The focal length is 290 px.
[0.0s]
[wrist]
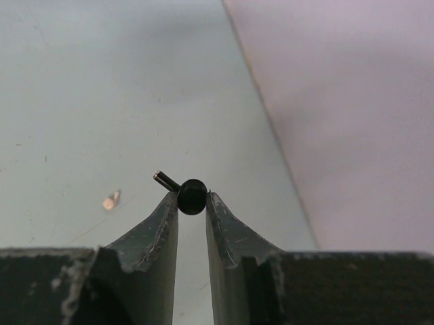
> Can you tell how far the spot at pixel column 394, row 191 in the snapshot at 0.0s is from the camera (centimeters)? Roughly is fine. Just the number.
57
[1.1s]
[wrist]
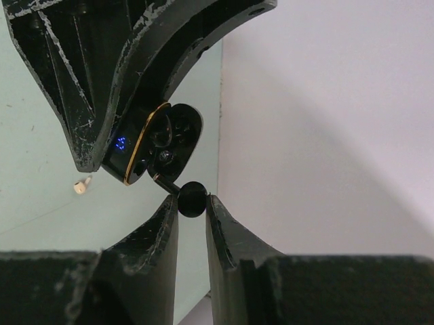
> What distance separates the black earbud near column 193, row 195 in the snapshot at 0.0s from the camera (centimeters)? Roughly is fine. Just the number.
14
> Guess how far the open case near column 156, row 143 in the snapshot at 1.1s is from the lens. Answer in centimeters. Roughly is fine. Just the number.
15
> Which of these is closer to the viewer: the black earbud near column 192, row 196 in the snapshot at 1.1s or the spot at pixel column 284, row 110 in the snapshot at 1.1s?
black earbud near column 192, row 196 in the snapshot at 1.1s
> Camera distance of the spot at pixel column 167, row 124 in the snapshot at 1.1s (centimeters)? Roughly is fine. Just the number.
15
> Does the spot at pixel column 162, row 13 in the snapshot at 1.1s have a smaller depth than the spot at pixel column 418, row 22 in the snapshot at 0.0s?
yes
